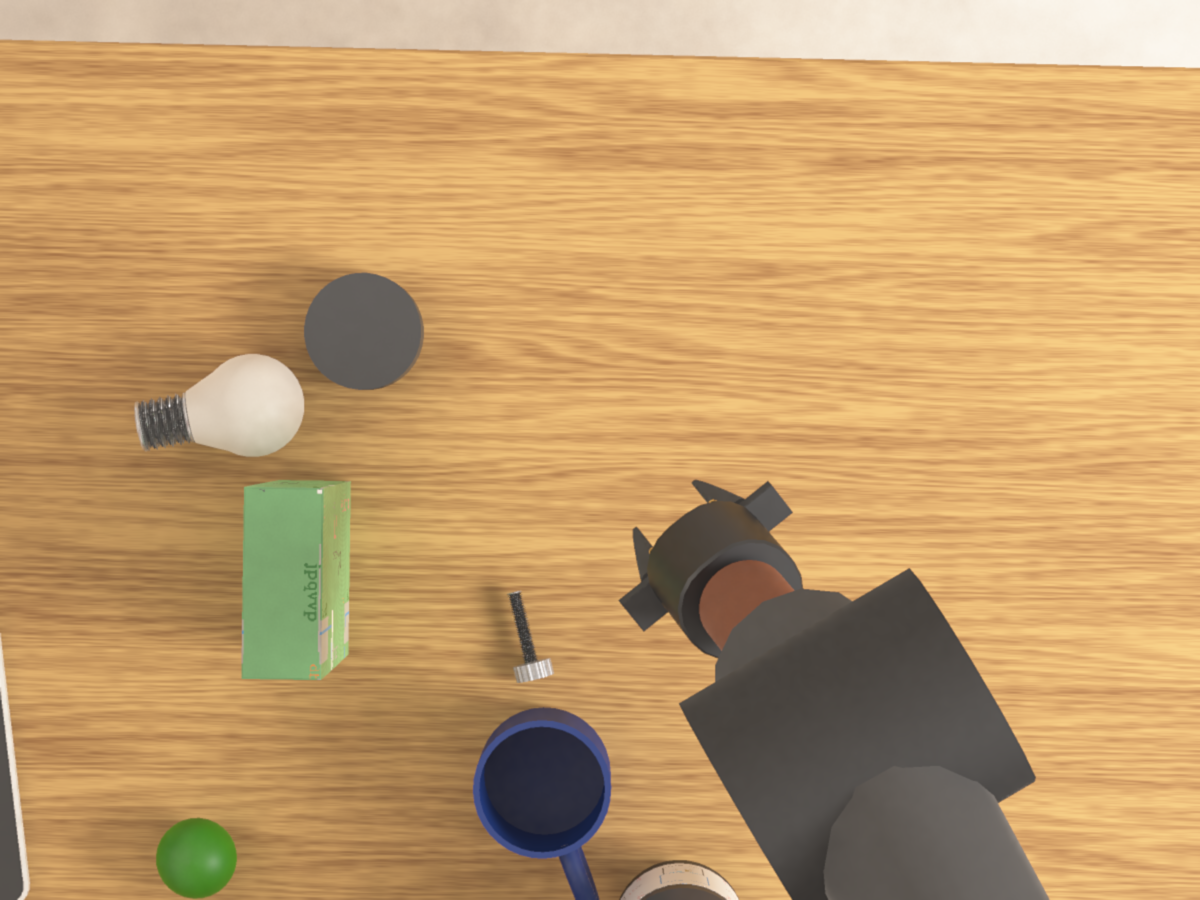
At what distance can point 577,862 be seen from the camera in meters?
1.670

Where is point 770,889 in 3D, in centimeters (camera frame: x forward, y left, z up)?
(173.7, -8.5, -22.0)

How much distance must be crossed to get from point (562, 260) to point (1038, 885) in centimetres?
50.3

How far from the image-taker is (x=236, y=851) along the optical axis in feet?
5.637

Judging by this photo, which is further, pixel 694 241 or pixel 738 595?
pixel 694 241

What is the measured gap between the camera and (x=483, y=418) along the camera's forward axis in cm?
173.5

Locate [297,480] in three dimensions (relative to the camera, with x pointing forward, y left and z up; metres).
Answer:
(1.730, 0.151, -0.015)

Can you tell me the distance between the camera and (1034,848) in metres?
1.736

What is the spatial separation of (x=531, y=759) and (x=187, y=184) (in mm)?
334

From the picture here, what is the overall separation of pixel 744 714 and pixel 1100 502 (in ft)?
1.383

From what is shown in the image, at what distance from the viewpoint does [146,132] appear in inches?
68.24

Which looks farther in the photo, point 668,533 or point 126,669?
point 126,669

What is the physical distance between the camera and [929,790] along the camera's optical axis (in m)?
1.349

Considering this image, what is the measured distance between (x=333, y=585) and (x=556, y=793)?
0.180 metres

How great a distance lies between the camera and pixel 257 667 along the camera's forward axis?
5.133ft

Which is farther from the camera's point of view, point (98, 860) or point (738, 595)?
point (98, 860)

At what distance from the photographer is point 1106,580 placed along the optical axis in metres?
1.735
